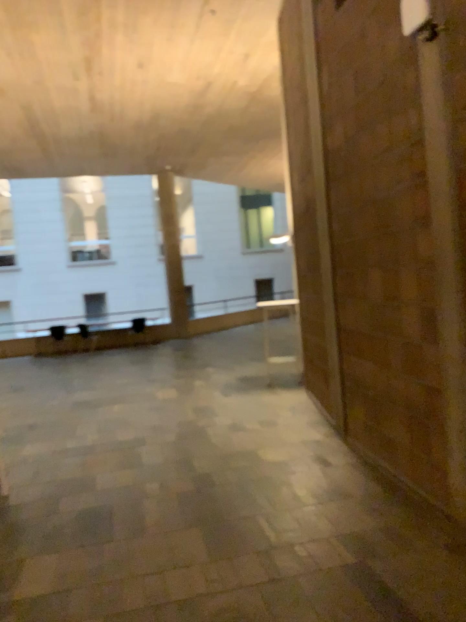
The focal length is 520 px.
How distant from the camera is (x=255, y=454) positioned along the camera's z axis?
4.57 meters

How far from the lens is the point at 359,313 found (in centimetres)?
421

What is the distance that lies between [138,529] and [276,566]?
39.1 inches

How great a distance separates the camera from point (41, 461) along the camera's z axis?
476cm

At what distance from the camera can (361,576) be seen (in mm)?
2680

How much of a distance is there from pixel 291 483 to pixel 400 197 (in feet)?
7.16

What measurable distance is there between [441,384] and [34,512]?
2908mm

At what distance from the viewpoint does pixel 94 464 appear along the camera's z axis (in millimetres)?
4617

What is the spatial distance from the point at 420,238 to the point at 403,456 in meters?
1.52

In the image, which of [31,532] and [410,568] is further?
[31,532]

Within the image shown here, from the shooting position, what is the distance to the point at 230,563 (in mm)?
2889

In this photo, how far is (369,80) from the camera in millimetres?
3617

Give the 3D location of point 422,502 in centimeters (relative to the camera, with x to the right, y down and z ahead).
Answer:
(122, 125, 339)

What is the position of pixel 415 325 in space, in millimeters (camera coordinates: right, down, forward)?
(1148, 104, 3318)

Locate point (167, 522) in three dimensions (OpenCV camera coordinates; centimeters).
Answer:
(-44, 140, 343)

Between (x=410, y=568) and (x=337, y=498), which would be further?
(x=337, y=498)

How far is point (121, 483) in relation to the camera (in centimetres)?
415

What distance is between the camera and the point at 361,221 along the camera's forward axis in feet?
13.1

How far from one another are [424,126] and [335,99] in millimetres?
1522

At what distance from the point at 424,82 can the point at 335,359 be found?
8.60 ft
